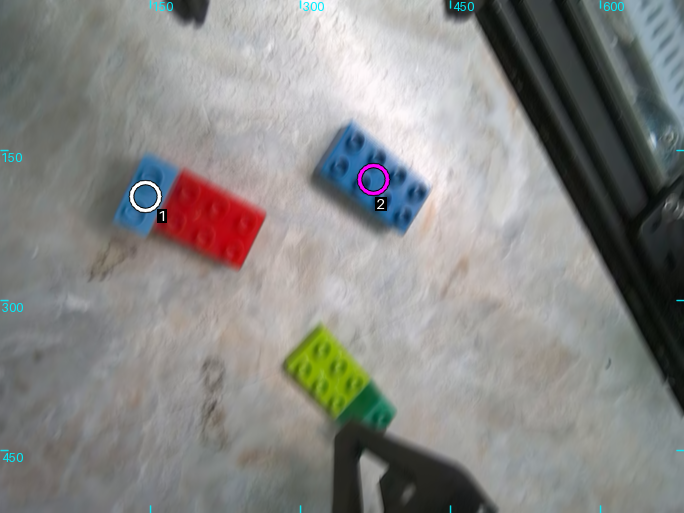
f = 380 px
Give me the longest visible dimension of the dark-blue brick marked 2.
About 6.2 cm
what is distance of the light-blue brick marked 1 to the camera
About 17.0 cm
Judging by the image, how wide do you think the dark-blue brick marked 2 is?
About 3.1 cm
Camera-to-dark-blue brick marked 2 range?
About 21.5 cm
